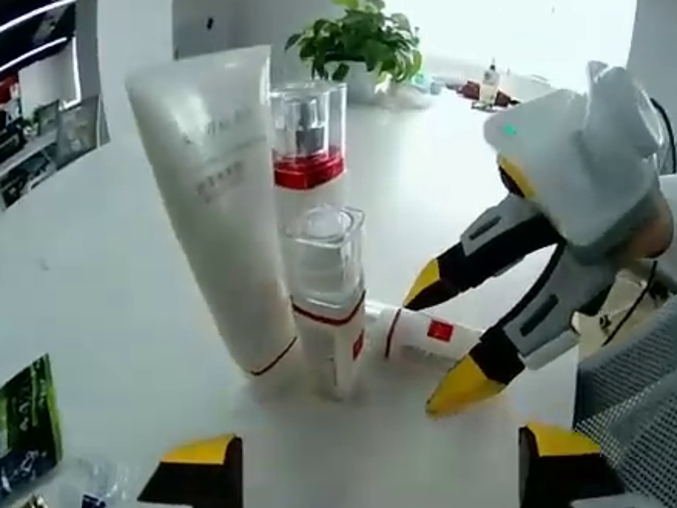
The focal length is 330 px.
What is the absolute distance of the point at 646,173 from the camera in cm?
8.3

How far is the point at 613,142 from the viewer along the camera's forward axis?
8.4 centimetres

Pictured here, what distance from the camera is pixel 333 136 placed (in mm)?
159

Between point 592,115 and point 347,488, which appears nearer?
point 592,115

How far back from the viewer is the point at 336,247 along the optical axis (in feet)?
0.400

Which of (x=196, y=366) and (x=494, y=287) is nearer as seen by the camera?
(x=196, y=366)

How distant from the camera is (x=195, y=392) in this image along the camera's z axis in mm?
192

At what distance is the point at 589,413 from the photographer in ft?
0.541

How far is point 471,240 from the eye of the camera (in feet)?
0.666

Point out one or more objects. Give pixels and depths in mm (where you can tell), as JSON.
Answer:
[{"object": "white table", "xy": [70, 284]}, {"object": "large white tube", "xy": [216, 207], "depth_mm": 113}, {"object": "potted plant", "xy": [363, 37], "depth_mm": 757}, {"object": "shorter clear-capped bottle", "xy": [327, 292]}, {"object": "green sachet", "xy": [16, 431]}, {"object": "red square", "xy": [443, 332], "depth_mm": 193}]

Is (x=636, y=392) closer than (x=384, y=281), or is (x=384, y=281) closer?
(x=636, y=392)

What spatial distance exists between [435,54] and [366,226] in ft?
7.496

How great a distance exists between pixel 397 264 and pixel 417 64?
90.2cm

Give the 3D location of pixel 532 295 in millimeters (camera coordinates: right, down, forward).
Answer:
(100, 20, 146)

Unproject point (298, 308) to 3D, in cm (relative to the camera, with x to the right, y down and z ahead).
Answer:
(-1.8, 2.3, 14.2)

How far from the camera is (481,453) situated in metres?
0.153

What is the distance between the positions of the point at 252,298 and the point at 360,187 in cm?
30.1

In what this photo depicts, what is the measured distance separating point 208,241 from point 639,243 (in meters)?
0.199
